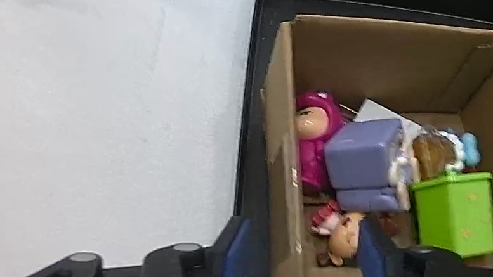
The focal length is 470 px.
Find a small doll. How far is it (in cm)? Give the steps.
Pixel: (318, 114)
Edge pixels: (319, 92), (322, 190)
Apparent size = √((322 - 319)² + (190 - 92)²) = 98 px
Physical size ≈ 5.9 cm
Distance from the camera = focal length · physical size / apparent size = 470 · 5.9 / 98 = 28.3 cm
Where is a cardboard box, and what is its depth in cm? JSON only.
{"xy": [442, 77], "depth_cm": 30.0}
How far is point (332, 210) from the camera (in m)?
0.27
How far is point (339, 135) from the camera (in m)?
0.27
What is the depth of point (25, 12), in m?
0.33
